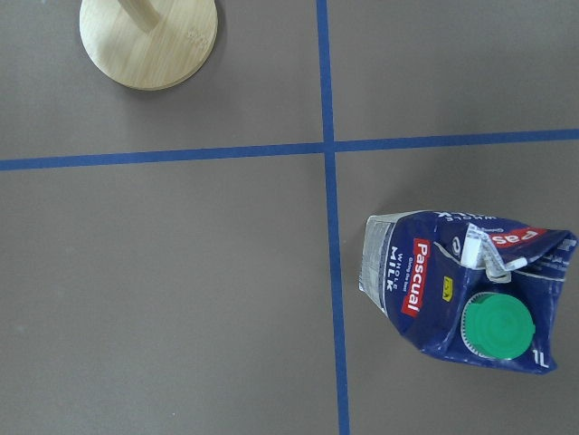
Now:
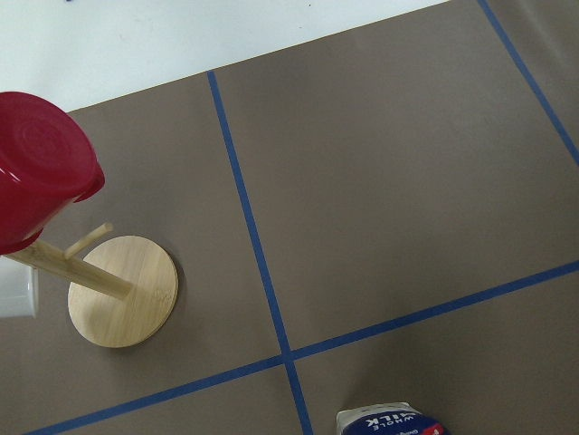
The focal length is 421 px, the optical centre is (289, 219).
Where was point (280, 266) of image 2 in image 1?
[344, 41]
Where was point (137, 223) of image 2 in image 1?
out of view
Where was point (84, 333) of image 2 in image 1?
[97, 61]
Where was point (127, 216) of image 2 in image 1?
out of view
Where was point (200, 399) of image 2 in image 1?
[223, 167]
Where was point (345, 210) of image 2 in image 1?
out of view
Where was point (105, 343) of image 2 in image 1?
[121, 79]
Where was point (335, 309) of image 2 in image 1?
[396, 107]
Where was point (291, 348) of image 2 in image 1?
[336, 138]
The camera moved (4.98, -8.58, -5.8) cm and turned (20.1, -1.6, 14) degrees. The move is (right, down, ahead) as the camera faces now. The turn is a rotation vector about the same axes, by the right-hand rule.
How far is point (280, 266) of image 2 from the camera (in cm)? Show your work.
In image 1: (344, 41)
Lens distortion: small
Without the rotation = (344, 41) rotated by (-20.1, 1.6, -14) degrees = (327, 188)
Disparity in y = 188 - 266 = -78 px
Pixels from centre = 188 - 219 = -31 px
Depth = (focal length * move down - pixels from centre * move ahead) / disparity = (421 * (-8.58) - (-31) * (-5.8)) / (-78) = (-3612.18 - 179.8) / (-78) = -3791.98 / (-78) = 48.6 cm
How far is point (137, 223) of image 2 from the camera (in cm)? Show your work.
In image 1: out of view, so can't triangulate
Depth by eye ~ 51.9 cm
